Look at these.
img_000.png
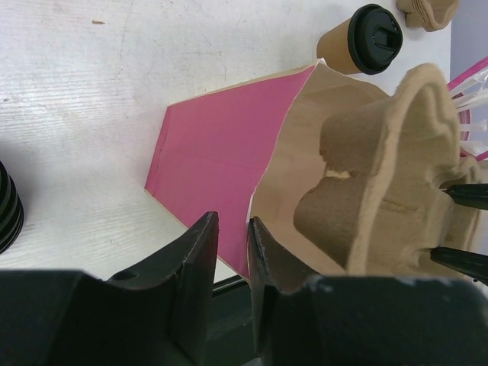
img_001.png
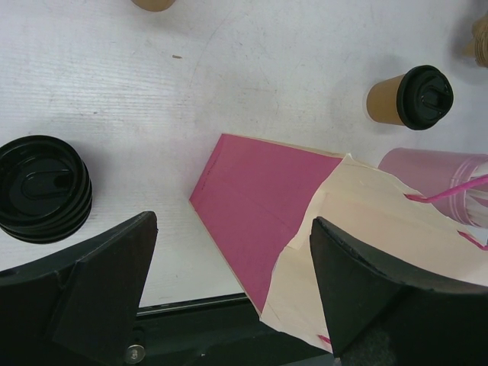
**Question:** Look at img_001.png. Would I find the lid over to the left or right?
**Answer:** Left.

